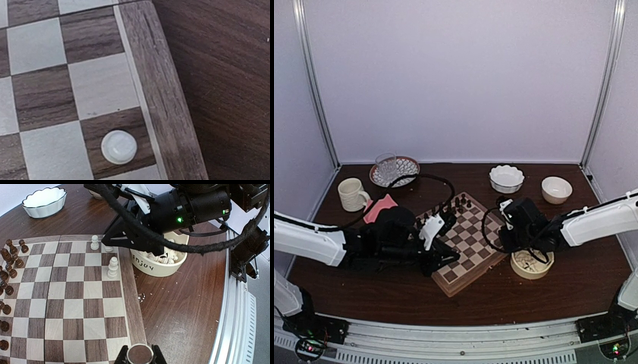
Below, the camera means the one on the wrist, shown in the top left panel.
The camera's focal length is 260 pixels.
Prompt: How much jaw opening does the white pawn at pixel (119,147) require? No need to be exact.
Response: 16 mm.

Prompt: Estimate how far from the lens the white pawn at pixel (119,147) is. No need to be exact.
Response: 112 mm.

